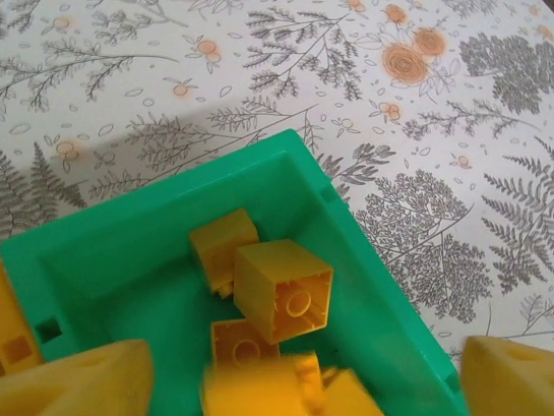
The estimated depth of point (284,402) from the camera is 159mm.
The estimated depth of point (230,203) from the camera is 189mm.
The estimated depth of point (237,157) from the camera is 165mm.
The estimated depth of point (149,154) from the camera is 244mm.
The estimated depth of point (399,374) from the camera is 167mm.
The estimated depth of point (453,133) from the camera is 300mm.
